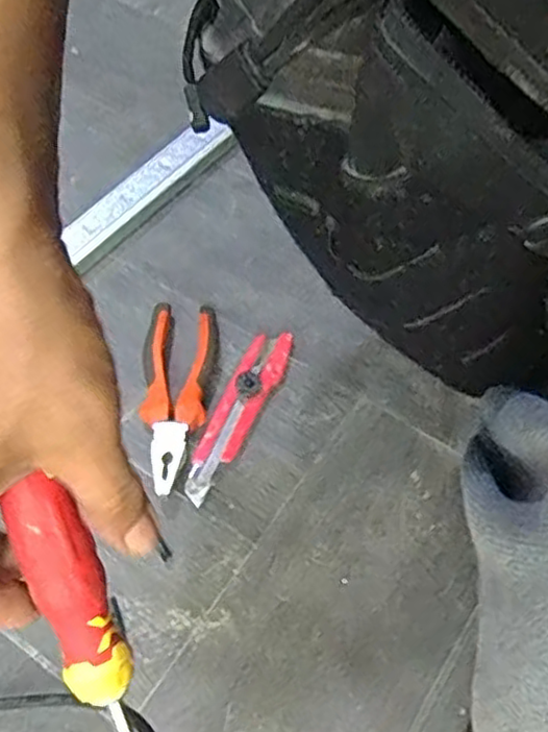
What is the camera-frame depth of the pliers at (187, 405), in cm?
57.3
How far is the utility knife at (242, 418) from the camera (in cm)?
57.1
